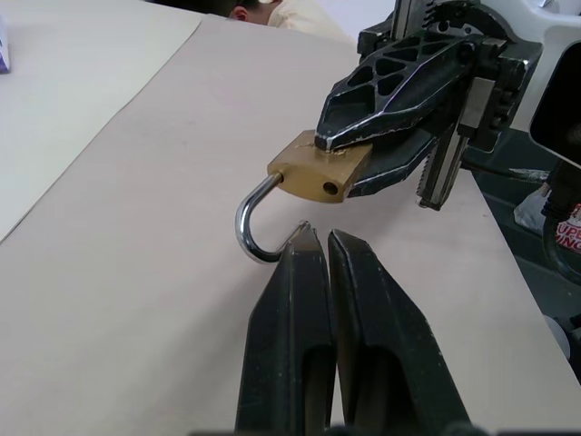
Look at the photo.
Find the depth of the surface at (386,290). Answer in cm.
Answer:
7.0 centimetres
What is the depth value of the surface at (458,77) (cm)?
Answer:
12.0 centimetres
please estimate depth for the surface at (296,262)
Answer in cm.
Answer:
7.6 centimetres
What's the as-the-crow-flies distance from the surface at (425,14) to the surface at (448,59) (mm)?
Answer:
31 millimetres
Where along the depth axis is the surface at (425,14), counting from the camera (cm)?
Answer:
13.7 centimetres
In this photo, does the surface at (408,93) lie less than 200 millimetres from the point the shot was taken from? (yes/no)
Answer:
Yes
